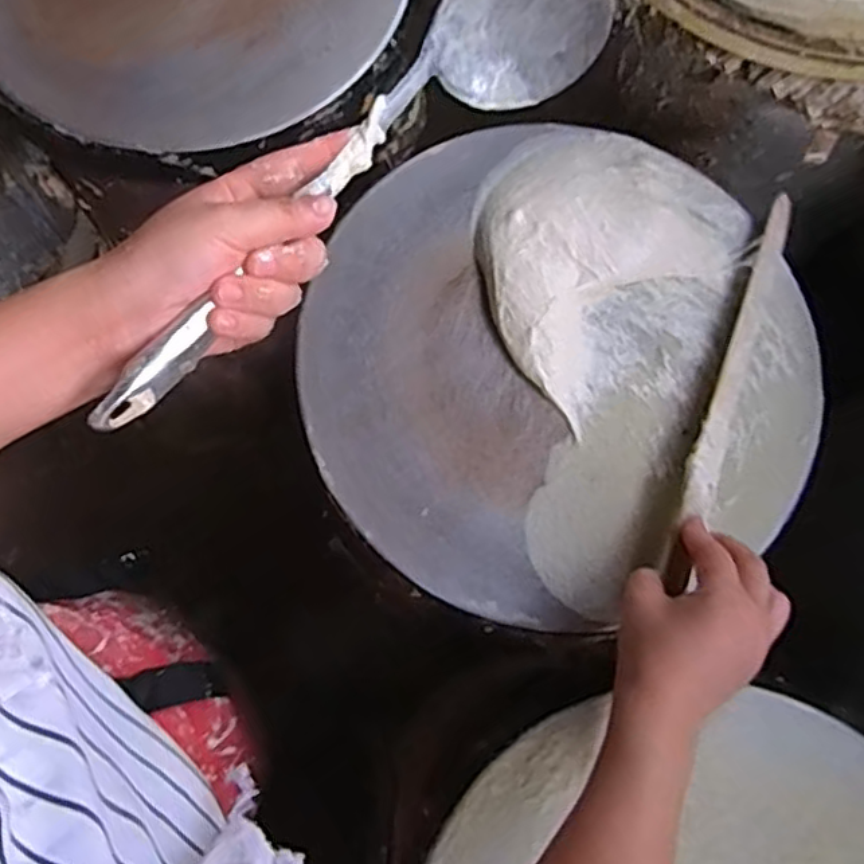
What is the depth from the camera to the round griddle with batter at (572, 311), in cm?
55.3
